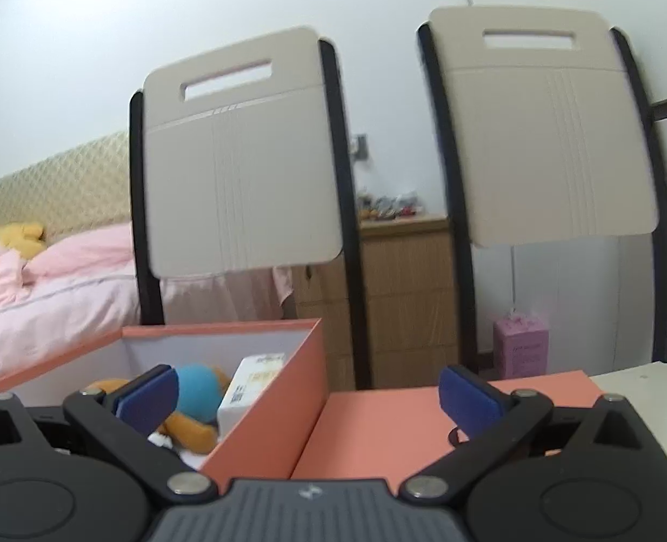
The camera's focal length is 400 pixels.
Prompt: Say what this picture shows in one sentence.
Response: The picture shows a gripper in front of an open box on a table, with two beige-backed chairs and a bedroom behind it.

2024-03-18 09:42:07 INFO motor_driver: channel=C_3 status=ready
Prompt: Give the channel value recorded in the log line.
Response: The channel value is C_3.

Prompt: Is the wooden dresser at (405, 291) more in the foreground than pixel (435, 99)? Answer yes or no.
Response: no

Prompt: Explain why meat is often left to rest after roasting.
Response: Resting lets the juices settle so that less liquid runs out when the meat is cut.

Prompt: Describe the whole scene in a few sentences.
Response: A black gripper with blue pads faces an open salmon-coloured box holding a plush-looking orange and blue item and a small white box, with a flat salmon-coloured panel beside it. Two chairs with beige backs and black frames stand behind them. In the background are a bed with pink bedding, a wooden chest of drawers and a pink box by a pale wall.

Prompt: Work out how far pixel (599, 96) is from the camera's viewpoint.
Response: about 435 mm

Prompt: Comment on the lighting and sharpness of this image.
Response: The room is fairly evenly lit, and the image looks slightly soft with little fine detail.

